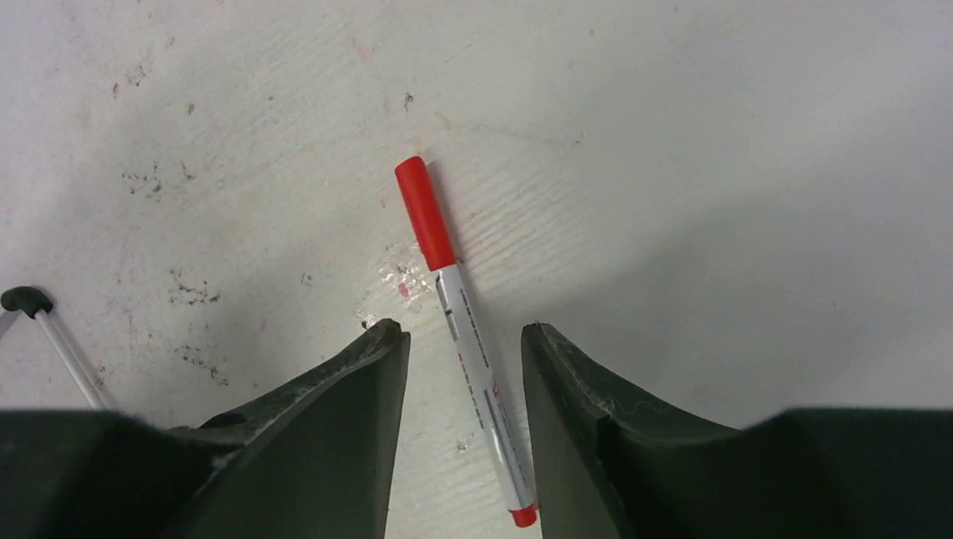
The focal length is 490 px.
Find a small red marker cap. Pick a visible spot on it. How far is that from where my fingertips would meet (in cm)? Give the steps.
Where the fingertips would meet: pixel (462, 328), depth ≈ 14.9 cm
Small red marker cap: pixel (415, 184), depth ≈ 18.1 cm
Forward = object depth - fingertip depth = 18.1 - 14.9 = 3.2 cm
Right of the fingertips ≈ -1.8 cm
Down from the fingertips ≈ -4.9 cm
Straight-line distance = sqrt(forward^2 + right^2 + down^2) = sqrt(3.2^2 + (-1.8)^2 + (-4.9)^2) = 6.1 cm
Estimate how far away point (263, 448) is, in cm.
4.0
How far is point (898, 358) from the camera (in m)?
0.15
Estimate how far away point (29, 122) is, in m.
0.25
